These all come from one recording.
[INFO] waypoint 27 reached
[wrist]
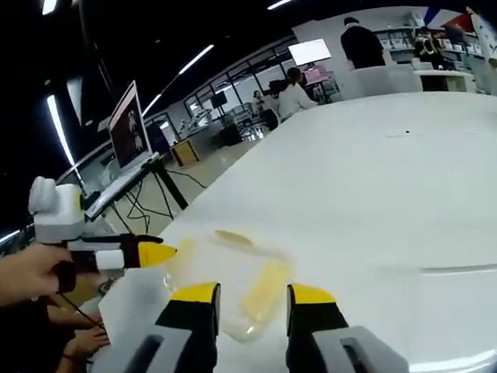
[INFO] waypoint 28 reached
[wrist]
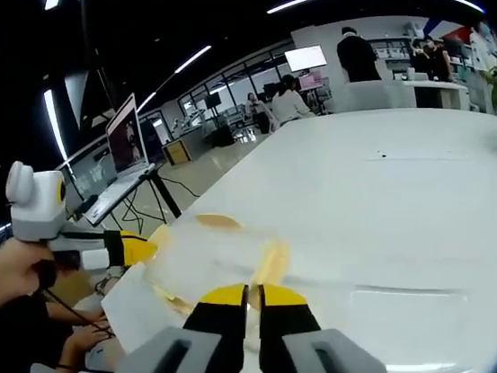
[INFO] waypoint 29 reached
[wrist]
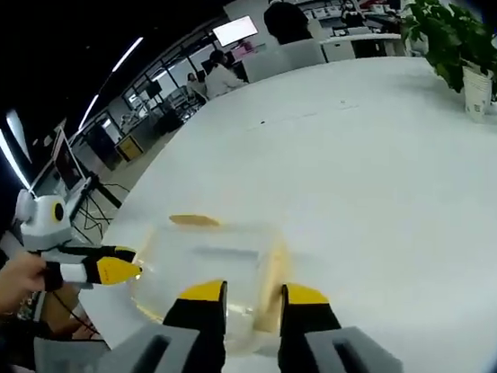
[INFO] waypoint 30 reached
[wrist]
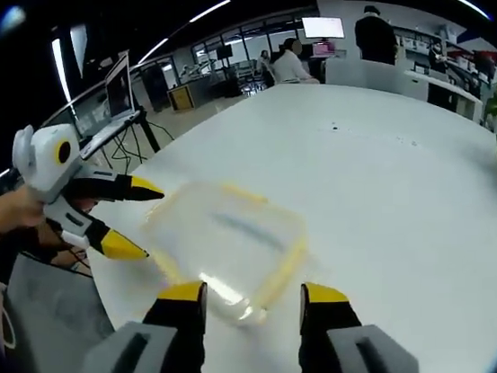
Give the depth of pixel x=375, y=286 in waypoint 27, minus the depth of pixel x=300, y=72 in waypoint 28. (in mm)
-2509

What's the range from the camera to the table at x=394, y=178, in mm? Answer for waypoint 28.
291

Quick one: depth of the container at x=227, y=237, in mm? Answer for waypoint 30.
256

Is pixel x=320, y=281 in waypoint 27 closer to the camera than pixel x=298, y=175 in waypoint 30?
Yes.

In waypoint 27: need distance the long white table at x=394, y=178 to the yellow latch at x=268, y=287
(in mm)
228

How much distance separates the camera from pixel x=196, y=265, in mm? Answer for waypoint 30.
230

